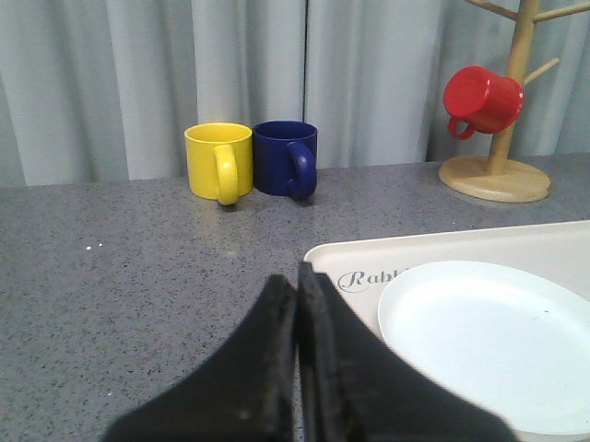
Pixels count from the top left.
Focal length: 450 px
> Next, the distance between the point at (132,378) and the point at (430,32). Give it in centimeters. Reply in plain English.
The distance is about 56.2 centimetres.
> Checking: how far is the point at (135,79) from the point at (62,102) in centimeters? Reply in plain English.
Roughly 10.5 centimetres in a straight line.
> Estimate the distance that separates the point at (274,301) and the point at (505,199). Give it in centimeters. Reply in plain English.
Roughly 57.1 centimetres.
> Is the point at (274,301) more distant from the camera than 22 centimetres?
no
> The point at (135,79) — depth in centimeters? Reply in plain English.
60.0 centimetres.
